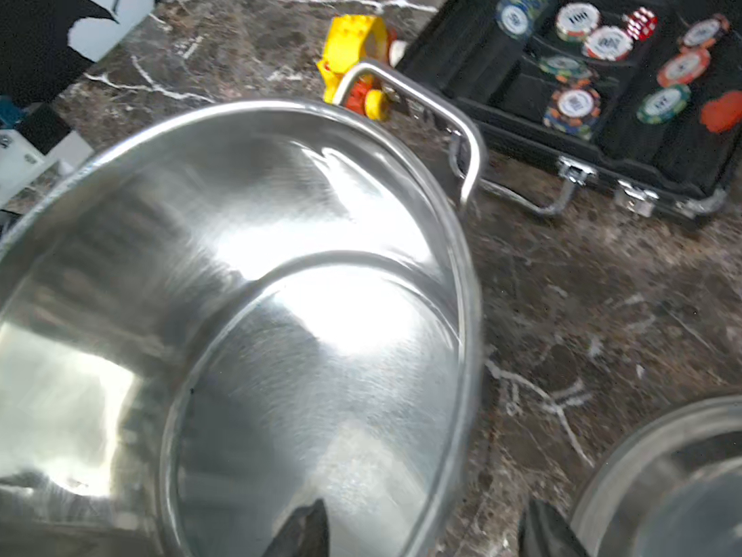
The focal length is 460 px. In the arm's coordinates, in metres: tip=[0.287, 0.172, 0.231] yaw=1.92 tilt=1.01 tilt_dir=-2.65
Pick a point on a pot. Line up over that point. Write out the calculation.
Pot: at (110, 336)
Going straight down, the gripper lands at: (499, 539)
Offset right in the image ≈ -0.238 m
Offset up in the image ≈ 0.107 m
Image right, in the arm's axes = (cos(yaw), sin(yaw)) = (cos(1.92), sin(1.92)) = (-0.342, 0.940)
Image up, in the arm's axes = (-sin(yaw), cos(yaw)) = (-0.940, -0.342)
Move = offset right × image right + offset up × image up = -0.238 × (-0.342, 0.940) + 0.107 × (-0.940, -0.342) = (-0.019, -0.260) m
New position = tip + move = (0.287, 0.172) + (-0.019, -0.260) = (0.268, -0.088) m
Distance to move = √((-0.019)² + (-0.260)²) = 0.261 m
Lined up to begin with (within 0.02 m)? 0.261 ≥ 0.02, so no
